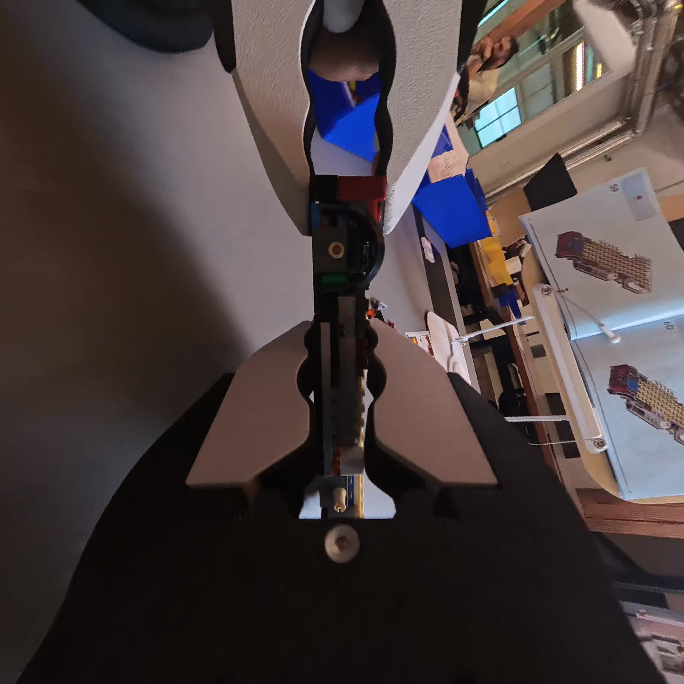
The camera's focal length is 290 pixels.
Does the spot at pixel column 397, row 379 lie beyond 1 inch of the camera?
yes
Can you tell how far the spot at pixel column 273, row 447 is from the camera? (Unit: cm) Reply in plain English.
Seen from the camera, the spot at pixel column 273, row 447 lies at a depth of 7.0 centimeters.
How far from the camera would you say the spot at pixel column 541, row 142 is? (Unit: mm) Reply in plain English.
From the lens, the spot at pixel column 541, row 142 is about 4200 millimeters away.
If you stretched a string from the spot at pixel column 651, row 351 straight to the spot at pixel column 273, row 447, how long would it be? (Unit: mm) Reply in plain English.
Taking depth into account, the spot at pixel column 651, row 351 and the spot at pixel column 273, row 447 are 452 millimeters apart.
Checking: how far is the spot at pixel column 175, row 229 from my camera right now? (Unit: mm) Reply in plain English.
Measured from the camera, the spot at pixel column 175, row 229 is 160 millimeters away.
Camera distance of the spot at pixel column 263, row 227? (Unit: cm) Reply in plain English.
The spot at pixel column 263, row 227 sits 21.7 centimeters from the camera.
